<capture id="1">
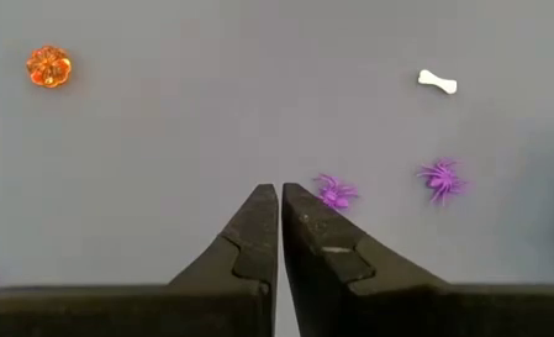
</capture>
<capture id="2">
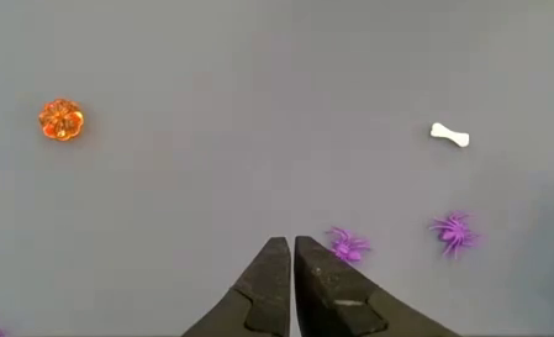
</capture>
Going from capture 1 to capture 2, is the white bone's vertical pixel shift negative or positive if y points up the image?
negative
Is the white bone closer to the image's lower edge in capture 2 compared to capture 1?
yes
